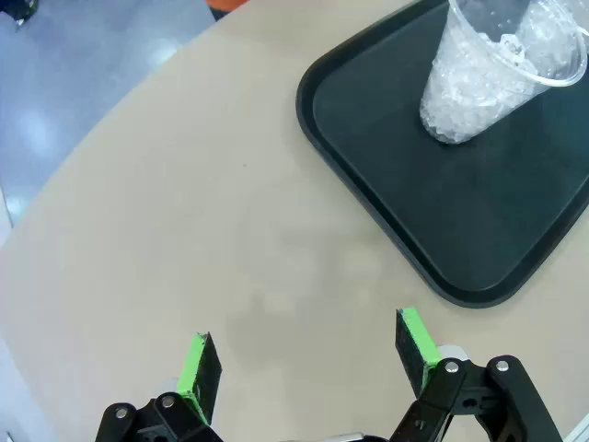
Operator: Depth of pixel (490, 173) from the viewer in cm? Reply in plain English.
Robot: By my estimate, pixel (490, 173) is 27.4 cm from the camera.
Operator: Can you estimate how far pixel (87, 348) is from pixel (270, 272) in cm? Reply in plain English.
Robot: The distance separating pixel (270, 272) and pixel (87, 348) is roughly 23.5 cm.
Operator: If I'm looking through this camera, how far away is pixel (270, 272) in cm? Reply in plain English.
Robot: The camera is separated from pixel (270, 272) by 29.6 cm.
Operator: Find the distance between pixel (390, 171) and the camera. In cm, please. Reply in plain English.
Robot: From the lens, pixel (390, 171) is about 28.3 cm away.
